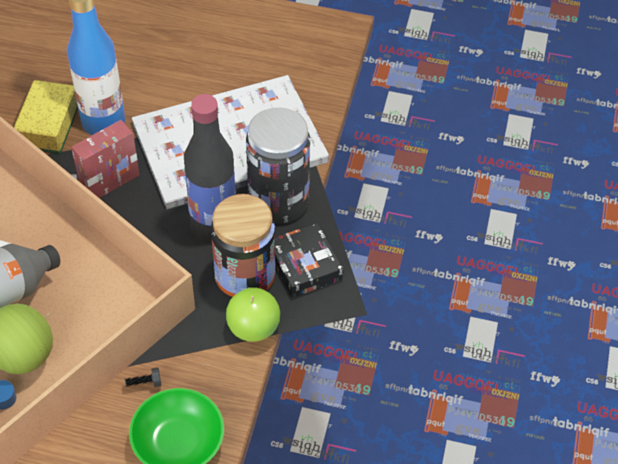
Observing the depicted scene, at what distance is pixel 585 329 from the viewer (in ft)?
7.261

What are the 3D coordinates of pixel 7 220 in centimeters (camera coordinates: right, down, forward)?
(-38.7, -1.5, 153.1)

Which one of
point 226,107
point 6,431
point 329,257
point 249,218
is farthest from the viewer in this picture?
point 226,107

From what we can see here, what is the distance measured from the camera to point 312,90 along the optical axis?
66.02 inches

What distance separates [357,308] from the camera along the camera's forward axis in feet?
4.810

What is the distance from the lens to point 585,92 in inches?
100.90

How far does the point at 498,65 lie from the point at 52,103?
127.3 cm

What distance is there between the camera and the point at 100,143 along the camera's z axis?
1499 mm

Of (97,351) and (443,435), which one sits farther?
(443,435)

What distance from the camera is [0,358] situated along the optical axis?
1348 millimetres

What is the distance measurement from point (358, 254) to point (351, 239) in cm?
3.7

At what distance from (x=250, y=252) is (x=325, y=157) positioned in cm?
25.5

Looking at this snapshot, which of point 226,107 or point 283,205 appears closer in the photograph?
point 283,205

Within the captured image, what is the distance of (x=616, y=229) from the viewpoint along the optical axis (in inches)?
92.50

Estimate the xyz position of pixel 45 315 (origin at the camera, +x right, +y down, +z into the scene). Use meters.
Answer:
(-0.320, 0.101, 1.448)

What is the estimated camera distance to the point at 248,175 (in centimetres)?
149.2

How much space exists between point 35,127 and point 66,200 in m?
0.114
